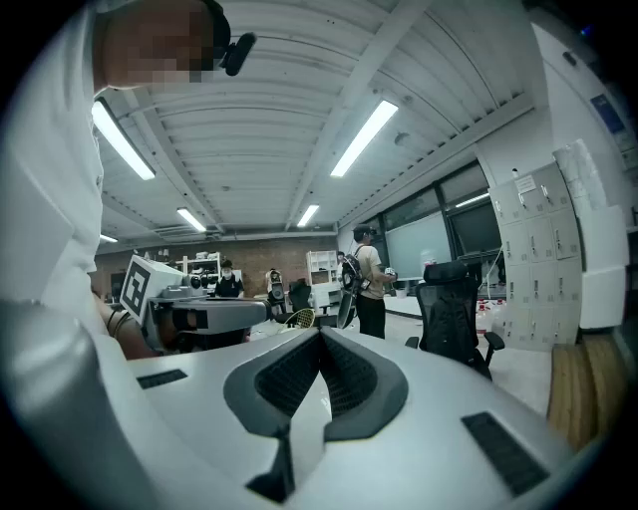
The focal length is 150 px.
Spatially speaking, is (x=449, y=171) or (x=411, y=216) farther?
(x=411, y=216)

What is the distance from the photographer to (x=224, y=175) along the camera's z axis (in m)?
2.073

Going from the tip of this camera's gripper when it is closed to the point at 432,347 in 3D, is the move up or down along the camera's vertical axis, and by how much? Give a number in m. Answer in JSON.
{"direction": "down", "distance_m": 0.607}

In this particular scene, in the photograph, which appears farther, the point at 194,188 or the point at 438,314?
the point at 194,188

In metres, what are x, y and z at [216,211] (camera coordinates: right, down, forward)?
(-2.460, -1.005, 3.154)

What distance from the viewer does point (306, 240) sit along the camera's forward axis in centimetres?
512.5

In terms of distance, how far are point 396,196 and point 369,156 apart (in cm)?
132.5

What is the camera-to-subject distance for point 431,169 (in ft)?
6.787

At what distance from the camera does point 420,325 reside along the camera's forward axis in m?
2.283

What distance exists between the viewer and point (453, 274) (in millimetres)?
962

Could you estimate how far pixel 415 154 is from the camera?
6.617 feet

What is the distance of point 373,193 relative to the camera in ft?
11.032

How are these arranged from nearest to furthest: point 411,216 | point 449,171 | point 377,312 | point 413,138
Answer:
point 377,312, point 413,138, point 449,171, point 411,216

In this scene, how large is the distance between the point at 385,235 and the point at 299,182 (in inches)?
101.05

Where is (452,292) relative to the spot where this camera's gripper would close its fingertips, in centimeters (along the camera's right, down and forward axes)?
(103.2, 24.9, 80.6)

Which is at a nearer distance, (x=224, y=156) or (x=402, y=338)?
(x=224, y=156)

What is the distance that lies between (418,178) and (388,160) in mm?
717

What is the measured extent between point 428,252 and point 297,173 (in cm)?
255.9

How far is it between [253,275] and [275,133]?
3912mm

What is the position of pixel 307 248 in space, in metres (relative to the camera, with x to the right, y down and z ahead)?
(-0.386, -0.161, 5.105)

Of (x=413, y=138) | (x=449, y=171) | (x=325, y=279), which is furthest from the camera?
(x=325, y=279)

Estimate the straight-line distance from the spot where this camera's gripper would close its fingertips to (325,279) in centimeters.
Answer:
503.0

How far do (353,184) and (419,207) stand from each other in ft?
4.940

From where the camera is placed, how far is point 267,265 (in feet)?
15.138

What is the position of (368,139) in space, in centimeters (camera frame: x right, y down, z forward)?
(53.4, -122.4, 135.2)

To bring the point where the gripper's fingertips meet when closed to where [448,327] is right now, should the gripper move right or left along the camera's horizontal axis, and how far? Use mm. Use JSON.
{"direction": "right", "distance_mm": 888}

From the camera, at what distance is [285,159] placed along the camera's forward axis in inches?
79.62
